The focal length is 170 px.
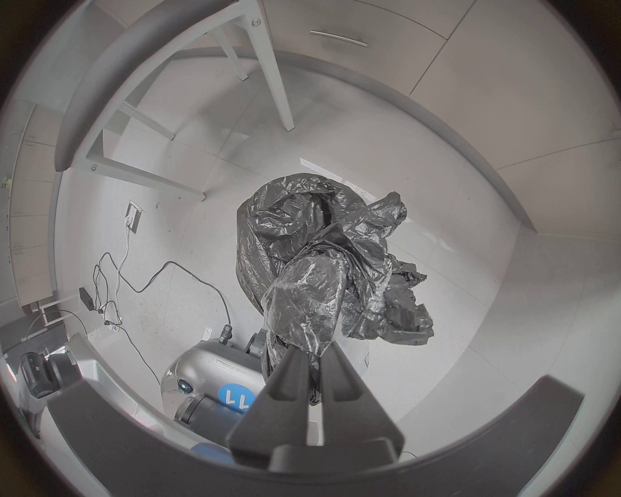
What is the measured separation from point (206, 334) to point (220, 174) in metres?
0.59

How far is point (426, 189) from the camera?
1.541ft

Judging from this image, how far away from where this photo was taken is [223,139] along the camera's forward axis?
47.3 cm

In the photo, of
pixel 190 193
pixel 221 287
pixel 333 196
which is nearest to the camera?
pixel 333 196

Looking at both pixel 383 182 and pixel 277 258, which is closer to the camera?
pixel 277 258

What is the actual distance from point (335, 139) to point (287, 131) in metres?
0.16

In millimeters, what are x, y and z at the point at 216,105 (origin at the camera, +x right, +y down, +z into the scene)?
(-357, -539, 459)

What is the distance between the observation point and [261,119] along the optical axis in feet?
1.52

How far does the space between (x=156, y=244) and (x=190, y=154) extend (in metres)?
0.38

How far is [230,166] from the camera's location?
48.2 cm

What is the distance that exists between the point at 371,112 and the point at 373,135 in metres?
0.10

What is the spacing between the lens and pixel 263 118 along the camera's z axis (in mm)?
463

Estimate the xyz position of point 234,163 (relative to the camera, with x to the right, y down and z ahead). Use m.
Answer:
(-0.250, -0.276, 0.481)

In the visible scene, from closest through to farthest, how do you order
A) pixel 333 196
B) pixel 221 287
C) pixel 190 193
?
pixel 333 196 → pixel 190 193 → pixel 221 287

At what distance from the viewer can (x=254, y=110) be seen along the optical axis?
1.509 ft

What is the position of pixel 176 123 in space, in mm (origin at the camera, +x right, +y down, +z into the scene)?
(-554, -514, 467)

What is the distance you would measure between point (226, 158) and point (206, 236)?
268 mm

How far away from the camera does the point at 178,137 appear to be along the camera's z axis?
47.4cm

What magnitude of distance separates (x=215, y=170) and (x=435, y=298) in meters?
0.89

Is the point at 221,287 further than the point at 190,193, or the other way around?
the point at 221,287

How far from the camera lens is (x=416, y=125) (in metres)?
0.45

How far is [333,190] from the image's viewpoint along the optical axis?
0.711ft

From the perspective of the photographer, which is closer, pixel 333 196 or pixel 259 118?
pixel 333 196
